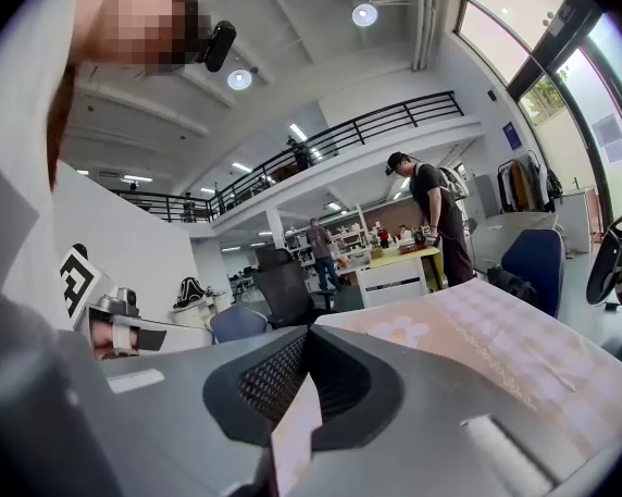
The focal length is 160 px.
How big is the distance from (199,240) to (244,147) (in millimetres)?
3980

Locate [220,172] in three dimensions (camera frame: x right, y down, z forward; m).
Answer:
(-4.099, -3.427, 6.457)

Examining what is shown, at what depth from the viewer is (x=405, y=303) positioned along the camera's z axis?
0.575 metres

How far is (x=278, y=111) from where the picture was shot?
3.836m

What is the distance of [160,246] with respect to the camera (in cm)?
216.8

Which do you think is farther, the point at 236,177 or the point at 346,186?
the point at 236,177

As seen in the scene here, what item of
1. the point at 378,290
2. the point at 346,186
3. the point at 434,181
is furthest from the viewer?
the point at 346,186

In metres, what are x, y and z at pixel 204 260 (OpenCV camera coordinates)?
(-3.998, 0.461, 5.569)

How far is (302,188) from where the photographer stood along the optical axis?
3630 millimetres

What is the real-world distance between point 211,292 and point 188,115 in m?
5.467

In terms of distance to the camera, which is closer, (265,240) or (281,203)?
(281,203)

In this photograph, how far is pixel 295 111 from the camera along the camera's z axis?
3.805 metres

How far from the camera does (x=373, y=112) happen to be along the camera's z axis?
2.971 metres

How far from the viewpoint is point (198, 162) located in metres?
5.002

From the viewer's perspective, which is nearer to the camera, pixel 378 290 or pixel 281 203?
pixel 378 290

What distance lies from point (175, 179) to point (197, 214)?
9.212 feet

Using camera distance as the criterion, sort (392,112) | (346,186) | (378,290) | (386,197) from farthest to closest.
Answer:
(386,197)
(346,186)
(392,112)
(378,290)

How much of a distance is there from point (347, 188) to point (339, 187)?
1.457 ft

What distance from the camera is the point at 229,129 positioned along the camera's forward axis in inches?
170.57

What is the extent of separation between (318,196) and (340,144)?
1.657 metres

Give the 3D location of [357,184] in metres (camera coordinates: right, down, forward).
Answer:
(1.344, -1.865, 4.488)

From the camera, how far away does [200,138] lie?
14.849 feet

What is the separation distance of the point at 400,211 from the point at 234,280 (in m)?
8.220
